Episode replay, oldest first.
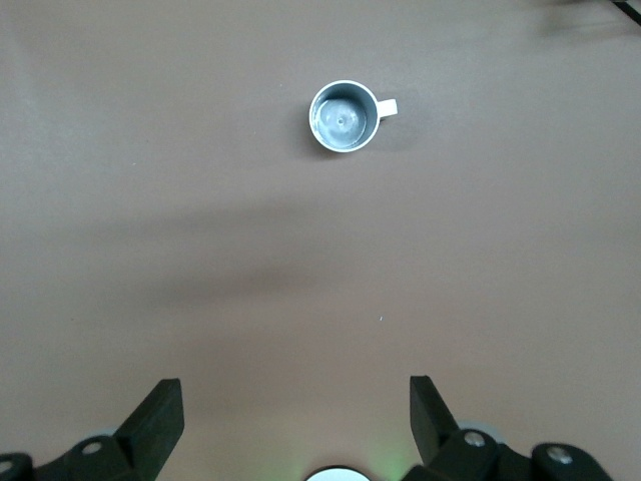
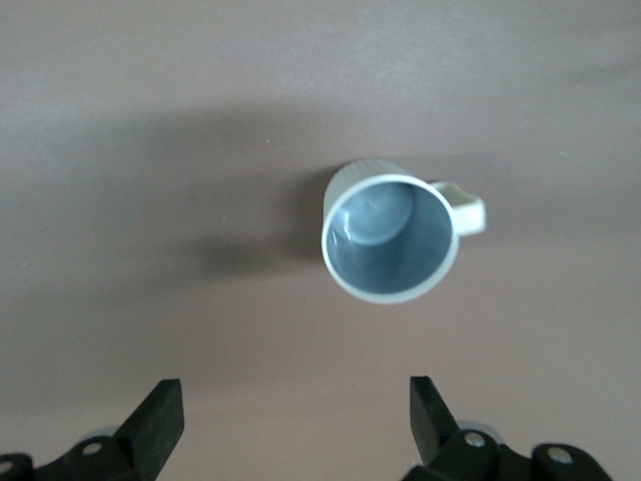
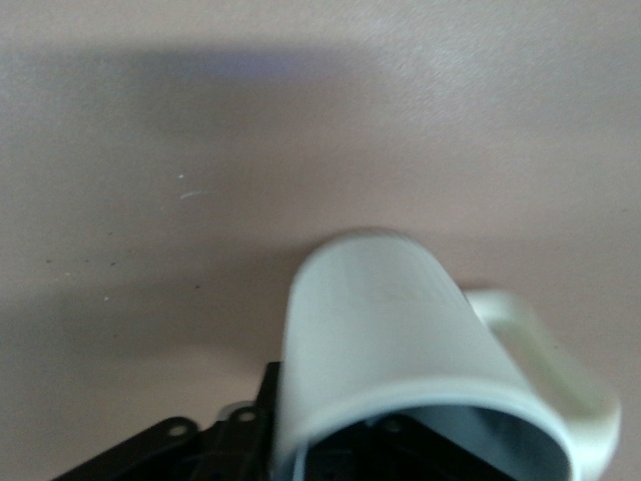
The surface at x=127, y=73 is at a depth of 15.0 centimetres.
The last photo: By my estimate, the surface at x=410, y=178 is 16.6 centimetres from the camera.
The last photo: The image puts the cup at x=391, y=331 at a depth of 12.5 centimetres.
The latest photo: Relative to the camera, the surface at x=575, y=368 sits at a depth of 20.5 centimetres.
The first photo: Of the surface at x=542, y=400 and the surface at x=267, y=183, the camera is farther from the surface at x=542, y=400.
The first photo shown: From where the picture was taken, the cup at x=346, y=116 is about 54.3 centimetres away.
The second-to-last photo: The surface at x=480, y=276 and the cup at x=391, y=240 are 9.3 centimetres apart.
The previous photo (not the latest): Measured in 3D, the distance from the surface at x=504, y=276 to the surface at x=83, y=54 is 38.8 centimetres.
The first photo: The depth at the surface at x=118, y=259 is 59.9 centimetres.
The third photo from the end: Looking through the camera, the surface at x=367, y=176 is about 56.8 centimetres away.
